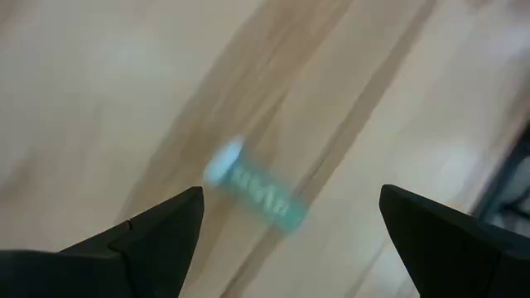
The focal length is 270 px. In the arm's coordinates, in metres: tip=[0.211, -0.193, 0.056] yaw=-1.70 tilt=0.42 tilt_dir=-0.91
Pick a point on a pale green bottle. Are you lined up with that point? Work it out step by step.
Pale green bottle: pixel (254, 185)
Where the gripper would land: (253, 176)
Offset right in the picture ≈ 0.001 m
Offset up in the picture ≈ -0.007 m
Picture right, in the arm's axes = (cos(yaw), sin(yaw)) = (cos(-1.70), sin(-1.70)) = (-0.129, -0.992)
Picture up, in the arm's axes = (-sin(yaw), cos(yaw)) = (0.992, -0.129)
Move = offset right × picture right + offset up × picture up = 0.001 × (-0.129, -0.992) + (-0.007) × (0.992, -0.129) = (-0.007, 0.000) m
Goal = tip + move = (0.211, -0.193) + (-0.007, 0.000) = (0.204, -0.193) m
Length of the move = √((-0.007)² + 0.000²) = 0.007 m
Lined up (within 0.02 m)? 0.007 < 0.02, so yes
